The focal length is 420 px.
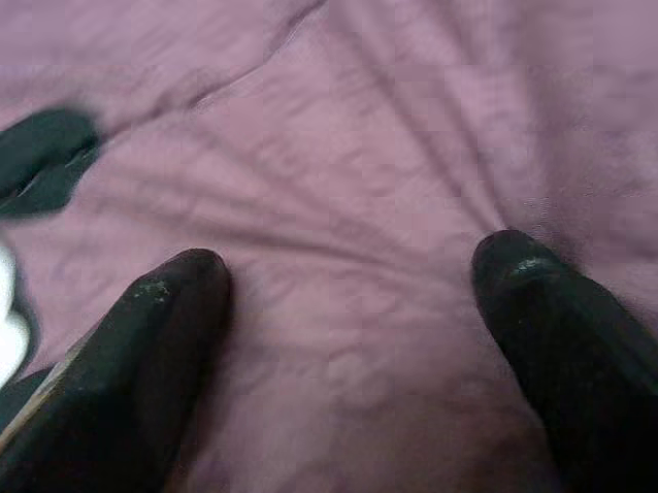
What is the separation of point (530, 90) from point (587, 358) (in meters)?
0.07

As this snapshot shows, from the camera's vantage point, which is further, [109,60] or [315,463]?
[109,60]

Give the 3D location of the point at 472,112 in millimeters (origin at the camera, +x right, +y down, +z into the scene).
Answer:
(37, -35, 108)

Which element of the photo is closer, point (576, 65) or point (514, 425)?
point (514, 425)

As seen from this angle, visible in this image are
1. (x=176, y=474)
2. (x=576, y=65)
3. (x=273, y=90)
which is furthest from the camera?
(x=273, y=90)

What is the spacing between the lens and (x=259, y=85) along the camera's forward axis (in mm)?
124

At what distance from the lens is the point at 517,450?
0.256 feet

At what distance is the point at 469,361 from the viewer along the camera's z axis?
0.09 meters

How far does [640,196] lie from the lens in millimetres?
87

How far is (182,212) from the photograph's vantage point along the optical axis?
114 mm

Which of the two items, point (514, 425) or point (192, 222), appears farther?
point (192, 222)

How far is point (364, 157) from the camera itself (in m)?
0.11

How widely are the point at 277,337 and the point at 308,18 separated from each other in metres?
0.09

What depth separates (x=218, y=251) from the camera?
111mm

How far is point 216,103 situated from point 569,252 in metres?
0.10

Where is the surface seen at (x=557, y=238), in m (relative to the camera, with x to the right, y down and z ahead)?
(0.050, -0.002, 0.091)

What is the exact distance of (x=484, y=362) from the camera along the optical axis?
0.09m

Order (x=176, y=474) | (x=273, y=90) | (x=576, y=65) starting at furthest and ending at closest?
(x=273, y=90) > (x=576, y=65) > (x=176, y=474)

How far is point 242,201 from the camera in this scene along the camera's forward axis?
11.2 cm

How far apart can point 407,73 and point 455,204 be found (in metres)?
0.04

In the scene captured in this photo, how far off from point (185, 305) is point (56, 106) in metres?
0.10

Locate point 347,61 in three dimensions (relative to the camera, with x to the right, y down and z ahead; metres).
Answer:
(0.005, -0.052, 0.119)
